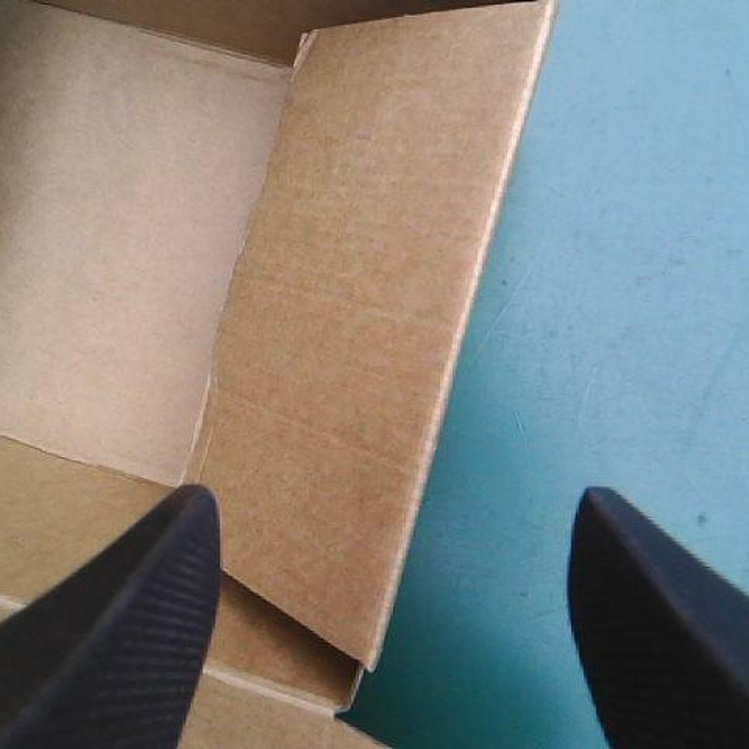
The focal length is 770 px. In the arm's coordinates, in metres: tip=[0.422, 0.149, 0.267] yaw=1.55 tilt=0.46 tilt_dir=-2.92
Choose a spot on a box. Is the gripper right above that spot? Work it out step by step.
Box: pixel (189, 258)
Spot straight below the gripper: (415, 499)
Error right in the picture ≈ -0.103 m
Error up in the picture ≈ 0.079 m
Picture right, in the arm's axes = (cos(yaw), sin(yaw)) = (cos(1.55), sin(1.55)) = (0.021, 1.000)
Picture up, in the arm's axes = (-sin(yaw), cos(yaw)) = (-1.000, 0.021)
Move = error right × picture right + error up × picture up = -0.103 × (0.021, 1.000) + 0.079 × (-1.000, 0.021) = (-0.081, -0.101) m
Target = tip + move = (0.422, 0.149) + (-0.081, -0.101) = (0.341, 0.048) m
Length of the move = √((-0.081)² + (-0.101)²) = 0.129 m
Lined up (within 0.02 m)? 0.129 ≥ 0.02, so no
